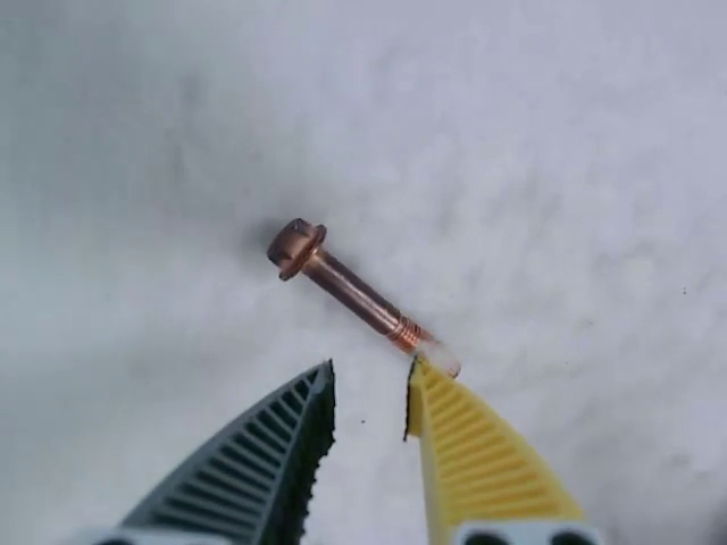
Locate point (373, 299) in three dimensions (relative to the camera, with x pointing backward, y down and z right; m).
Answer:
(-0.169, 0.009, 0.003)

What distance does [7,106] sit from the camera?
14.4 centimetres

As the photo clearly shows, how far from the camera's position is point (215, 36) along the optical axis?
0.501 ft

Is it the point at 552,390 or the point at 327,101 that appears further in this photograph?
the point at 552,390

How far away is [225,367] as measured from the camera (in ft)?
0.538

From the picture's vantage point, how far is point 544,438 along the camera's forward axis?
191mm

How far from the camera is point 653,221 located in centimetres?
19.0

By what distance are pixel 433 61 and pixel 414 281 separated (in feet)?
0.235

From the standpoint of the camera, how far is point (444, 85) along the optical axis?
168mm

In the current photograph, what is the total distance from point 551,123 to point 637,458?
13.3cm

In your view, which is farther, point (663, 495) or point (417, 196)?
point (663, 495)

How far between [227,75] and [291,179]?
3.6cm

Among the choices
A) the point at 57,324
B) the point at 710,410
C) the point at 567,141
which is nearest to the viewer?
the point at 57,324

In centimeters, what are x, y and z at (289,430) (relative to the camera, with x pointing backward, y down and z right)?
(-9.9, 3.0, -1.5)

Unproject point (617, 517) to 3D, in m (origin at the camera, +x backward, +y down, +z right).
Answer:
(-0.203, 0.096, 0.099)

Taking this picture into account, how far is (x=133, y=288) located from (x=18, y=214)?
0.122ft

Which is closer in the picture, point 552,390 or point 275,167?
point 275,167

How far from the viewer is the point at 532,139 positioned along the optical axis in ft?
0.578

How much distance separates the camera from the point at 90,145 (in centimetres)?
14.9

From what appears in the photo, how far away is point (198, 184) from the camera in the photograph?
156 mm

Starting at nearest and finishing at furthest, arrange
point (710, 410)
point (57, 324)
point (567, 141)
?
1. point (57, 324)
2. point (567, 141)
3. point (710, 410)

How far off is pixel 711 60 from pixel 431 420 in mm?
178

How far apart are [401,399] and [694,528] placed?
0.144 meters
